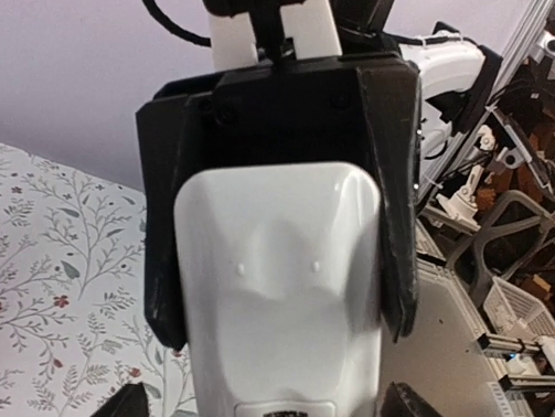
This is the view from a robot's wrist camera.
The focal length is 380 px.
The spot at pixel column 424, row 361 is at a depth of 565 mm.
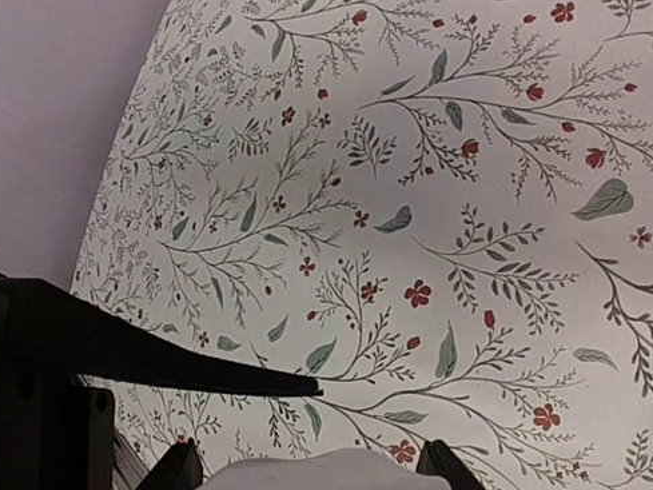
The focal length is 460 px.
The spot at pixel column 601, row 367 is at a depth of 192 mm.
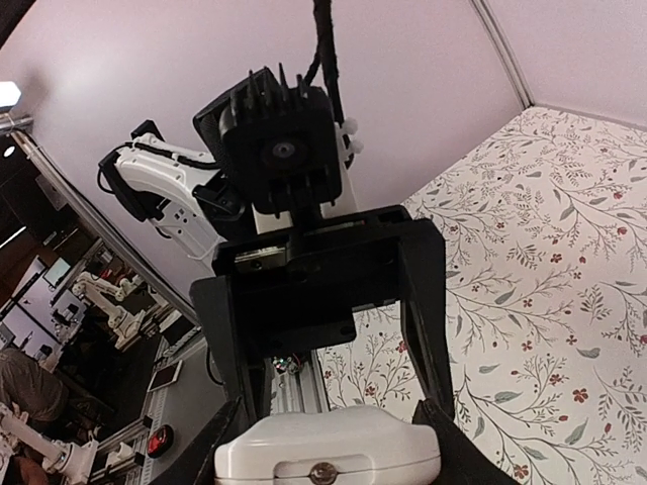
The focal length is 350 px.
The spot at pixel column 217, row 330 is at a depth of 135 mm.
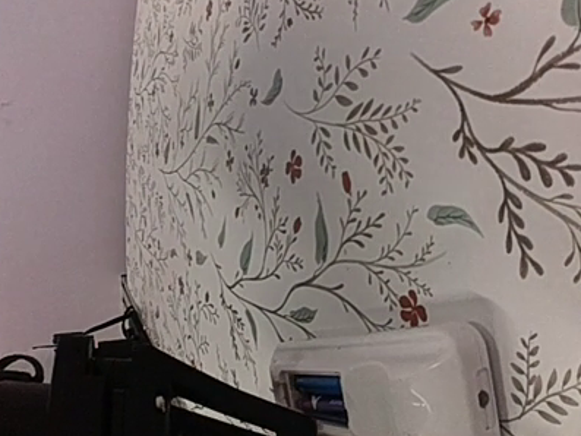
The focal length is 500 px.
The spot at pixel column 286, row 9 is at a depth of 252 mm.
